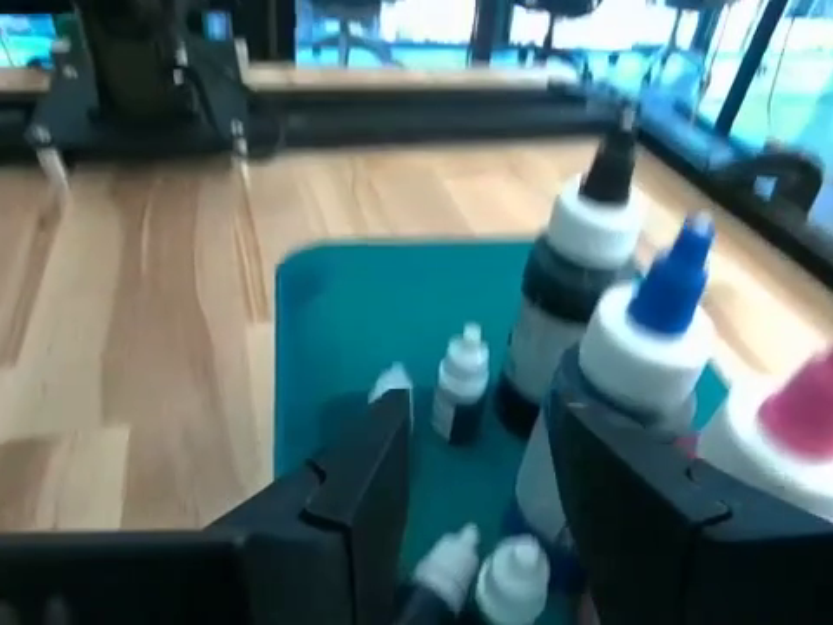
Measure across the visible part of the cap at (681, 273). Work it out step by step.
Physical size ≈ 1.1 cm
Edge pixels: (656, 261), (704, 285)
Apparent size = √((704 - 656)² + (285 - 261)²) = 54 px
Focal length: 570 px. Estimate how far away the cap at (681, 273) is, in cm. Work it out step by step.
Distance from the camera = focal length × physical size / apparent size = 570 × 1.1 / 54 = 11.6 cm
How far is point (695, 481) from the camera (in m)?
0.07
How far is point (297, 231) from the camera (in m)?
0.31
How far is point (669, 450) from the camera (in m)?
0.08
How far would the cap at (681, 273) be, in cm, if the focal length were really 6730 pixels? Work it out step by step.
Distance from the camera = focal length × physical size / apparent size = 6730 × 1.1 / 54 = 137.1 cm
